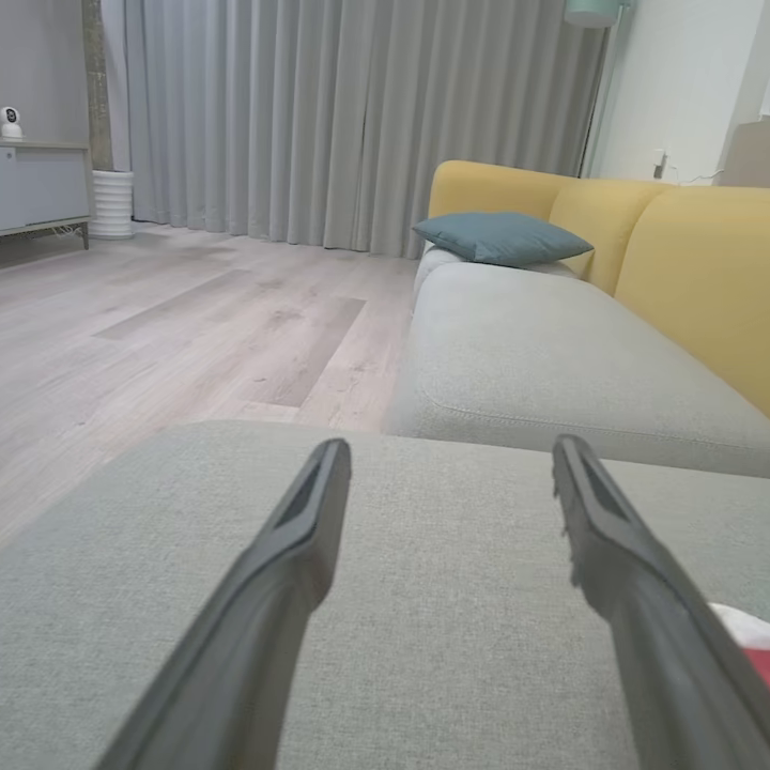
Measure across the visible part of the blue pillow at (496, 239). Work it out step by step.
True size ≈ 54.2 cm
Opposite edges: (426, 239), (581, 239)
Size in the image = 581 − 426 = 155 px
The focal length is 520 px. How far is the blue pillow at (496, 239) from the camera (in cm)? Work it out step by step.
Distance = focal length × true size ÷ size in the image = 520 × 54.2 ÷ 155 = 181.8 cm
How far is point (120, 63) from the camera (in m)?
3.119
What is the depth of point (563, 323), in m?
1.005
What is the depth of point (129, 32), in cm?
314.7
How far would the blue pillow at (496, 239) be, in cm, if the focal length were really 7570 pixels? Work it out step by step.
Distance = focal length × true size ÷ size in the image = 7570 × 54.2 ÷ 155 = 2647.1 cm
